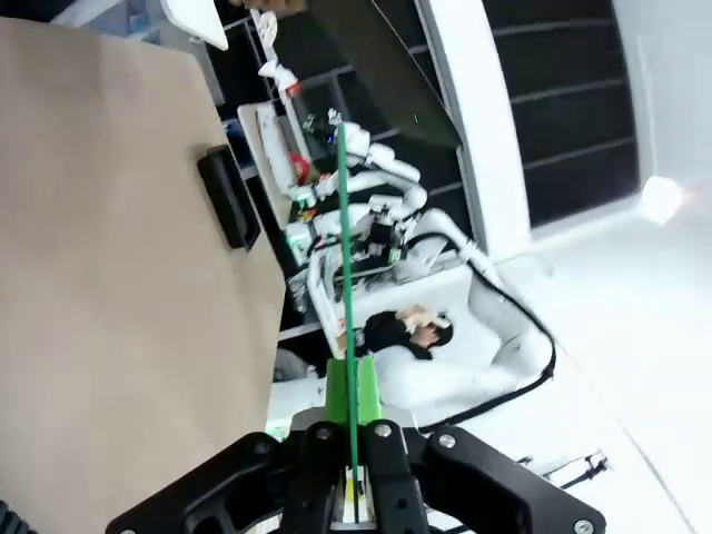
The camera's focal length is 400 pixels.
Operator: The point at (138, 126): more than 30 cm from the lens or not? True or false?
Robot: True
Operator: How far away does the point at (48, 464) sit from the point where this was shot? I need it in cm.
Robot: The depth is 17.4 cm.
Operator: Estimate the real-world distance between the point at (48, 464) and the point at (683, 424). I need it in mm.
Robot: About 3674 mm, straight-line.
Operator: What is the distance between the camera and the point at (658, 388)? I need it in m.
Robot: The point at (658, 388) sits about 2.663 m away.
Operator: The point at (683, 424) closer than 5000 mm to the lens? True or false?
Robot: True
